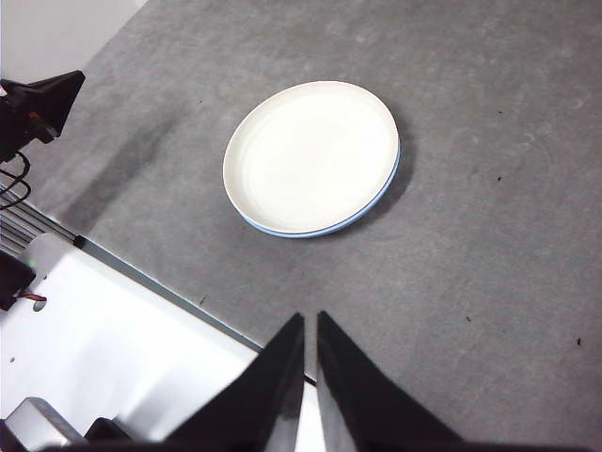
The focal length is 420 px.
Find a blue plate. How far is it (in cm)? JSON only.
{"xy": [324, 229], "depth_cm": 42.9}
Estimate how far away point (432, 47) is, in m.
0.544
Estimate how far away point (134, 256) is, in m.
0.518
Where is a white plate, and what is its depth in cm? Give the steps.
Pixel: (313, 155)
Opposite edges: (233, 204), (391, 114)
Apparent size = √((391 - 233)² + (204 - 114)²) = 182 px
Actual size ≈ 20.2 cm
Depth = focal length · actual size / apparent size = 420 · 20.2 / 182 = 46.6 cm
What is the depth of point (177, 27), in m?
0.765
